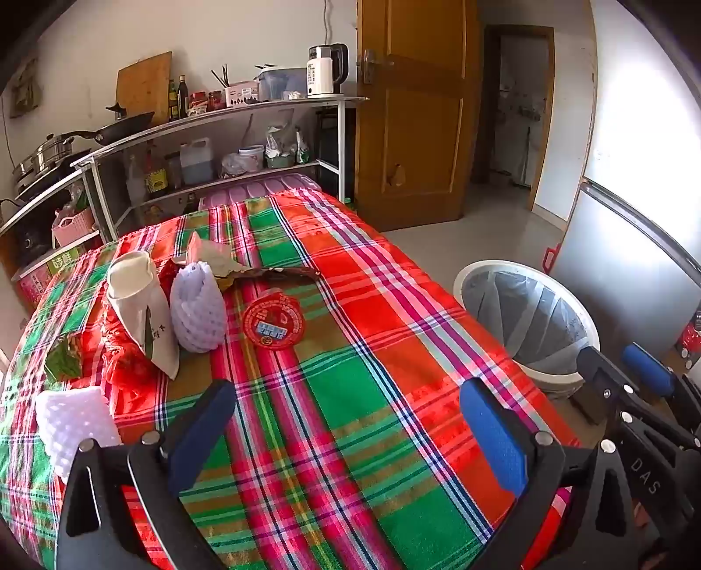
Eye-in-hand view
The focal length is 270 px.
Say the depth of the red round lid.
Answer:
188 mm
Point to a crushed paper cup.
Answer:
x=140, y=307
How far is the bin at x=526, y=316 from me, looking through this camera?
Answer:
407 mm
